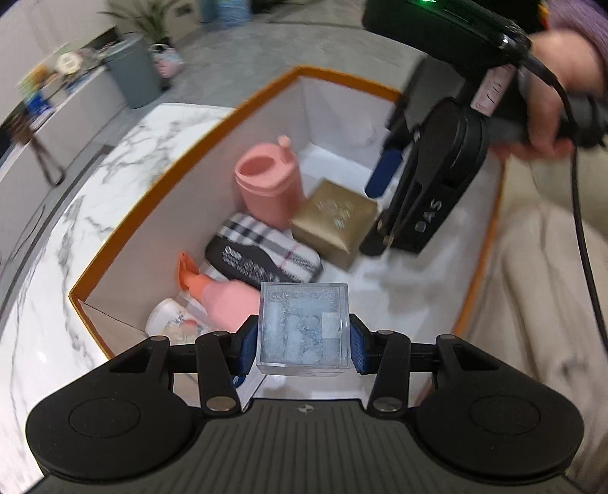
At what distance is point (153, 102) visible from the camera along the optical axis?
4.028 ft

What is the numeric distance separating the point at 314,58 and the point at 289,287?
152.7 centimetres

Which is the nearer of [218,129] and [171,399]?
[171,399]

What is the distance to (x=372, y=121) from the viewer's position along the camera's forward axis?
0.814ft

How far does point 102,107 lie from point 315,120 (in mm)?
1557

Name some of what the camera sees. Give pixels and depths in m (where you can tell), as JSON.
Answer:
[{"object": "orange-rimmed box", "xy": [344, 78], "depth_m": 0.224}, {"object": "clear plastic cube", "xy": [302, 330]}]

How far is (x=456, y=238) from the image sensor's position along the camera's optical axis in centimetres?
25.2

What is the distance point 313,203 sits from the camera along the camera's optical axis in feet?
0.762

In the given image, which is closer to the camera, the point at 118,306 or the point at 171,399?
the point at 171,399

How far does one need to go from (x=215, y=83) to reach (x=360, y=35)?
1000 millimetres

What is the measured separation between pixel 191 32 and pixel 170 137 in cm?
211.8

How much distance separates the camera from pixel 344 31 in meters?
1.450

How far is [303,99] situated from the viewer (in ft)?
0.884

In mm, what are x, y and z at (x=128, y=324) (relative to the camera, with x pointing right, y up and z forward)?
(-150, -60, 203)

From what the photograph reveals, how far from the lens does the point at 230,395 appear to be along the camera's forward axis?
0.210ft

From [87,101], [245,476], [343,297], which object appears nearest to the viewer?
[245,476]

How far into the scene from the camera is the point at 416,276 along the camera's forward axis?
0.241m

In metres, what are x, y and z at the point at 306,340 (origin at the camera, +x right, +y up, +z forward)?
(0.001, -0.039, 0.125)
